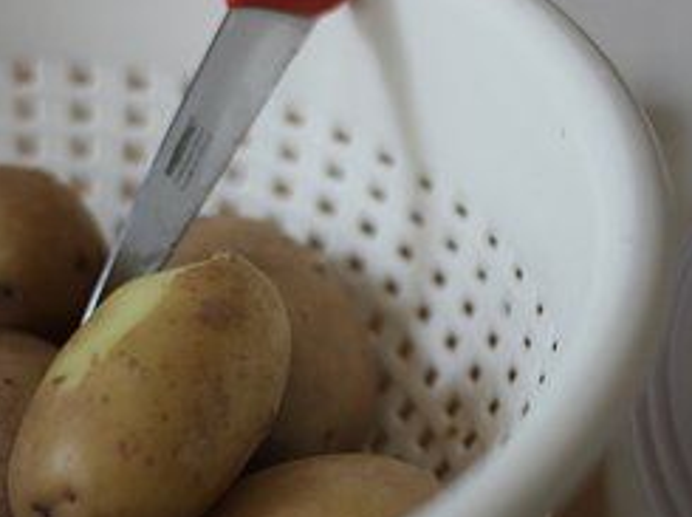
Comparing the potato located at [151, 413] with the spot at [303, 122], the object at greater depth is the spot at [303, 122].
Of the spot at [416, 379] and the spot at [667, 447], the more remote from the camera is the spot at [416, 379].
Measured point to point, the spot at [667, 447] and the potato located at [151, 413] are 103 mm apart.
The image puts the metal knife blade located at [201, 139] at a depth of 599 mm.
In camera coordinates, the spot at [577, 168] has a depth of 547 mm.
